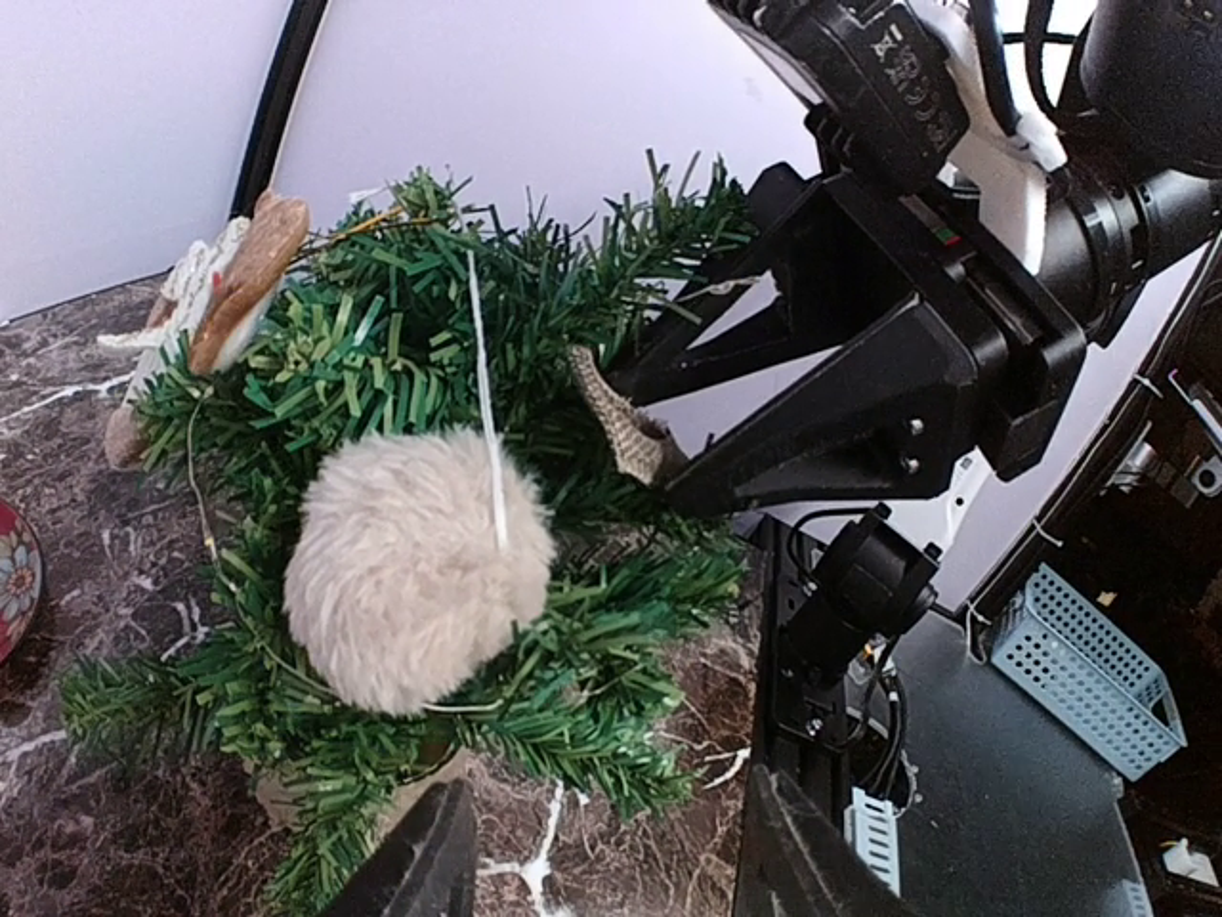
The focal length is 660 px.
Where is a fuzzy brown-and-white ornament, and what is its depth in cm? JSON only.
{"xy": [405, 597], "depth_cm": 10.2}
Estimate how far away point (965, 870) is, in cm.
36.5
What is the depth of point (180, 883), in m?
0.198
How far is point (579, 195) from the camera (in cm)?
61.8
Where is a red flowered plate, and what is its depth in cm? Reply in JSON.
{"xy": [27, 587], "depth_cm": 25.0}
